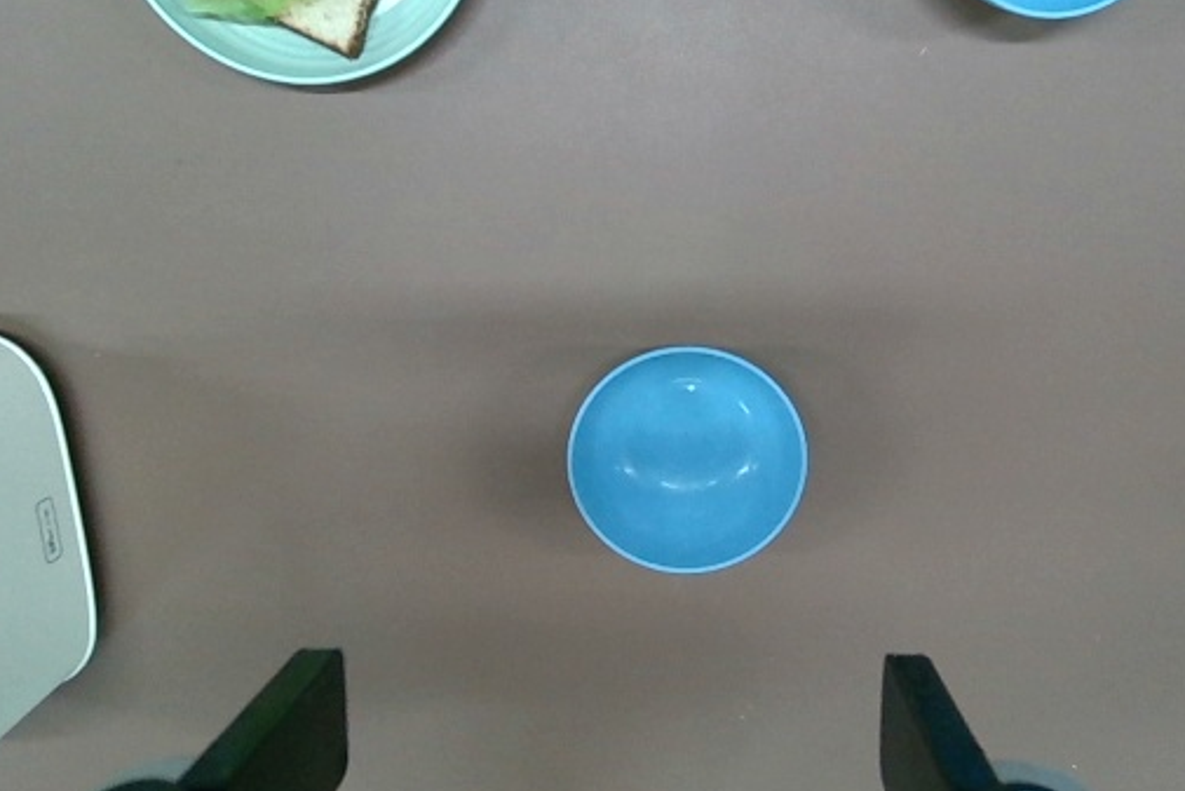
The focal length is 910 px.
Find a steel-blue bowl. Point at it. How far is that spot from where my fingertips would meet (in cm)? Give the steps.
Where the fingertips would meet: at (619, 673), depth ≈ 16.4 cm
Steel-blue bowl: at (691, 458), depth ≈ 55.5 cm
Forward = object depth − fingertip depth = 55.5 − 16.4 = 39.1 cm
Right of the fingertips ≈ 1.9 cm
Down from the fingertips ≈ 1.7 cm
Straight-line distance = √(forward² + right² + down²) = √(39.1² + 1.9² + 1.7²) = 39.2 cm
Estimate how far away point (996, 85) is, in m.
0.521
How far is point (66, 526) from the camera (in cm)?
53.4
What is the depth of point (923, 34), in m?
0.514
